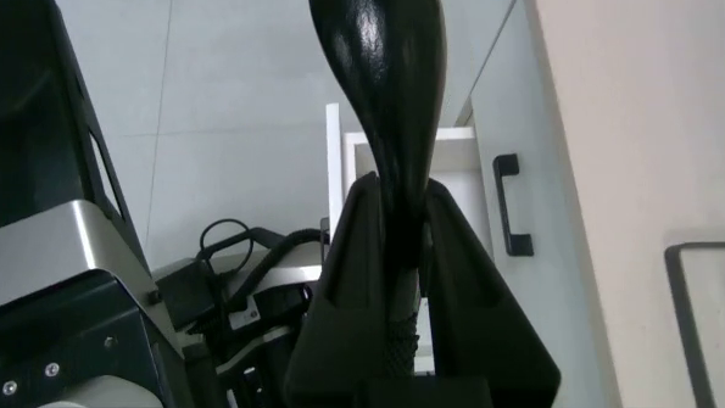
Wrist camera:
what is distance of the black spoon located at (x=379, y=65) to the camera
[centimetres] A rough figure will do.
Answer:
Approx. 9 centimetres.
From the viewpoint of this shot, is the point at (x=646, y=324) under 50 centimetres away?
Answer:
Yes.
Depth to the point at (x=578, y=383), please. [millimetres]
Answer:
Approx. 287 millimetres.
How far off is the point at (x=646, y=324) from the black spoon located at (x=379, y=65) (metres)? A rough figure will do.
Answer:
Approx. 0.23 metres.
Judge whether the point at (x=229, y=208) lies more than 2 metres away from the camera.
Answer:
No.
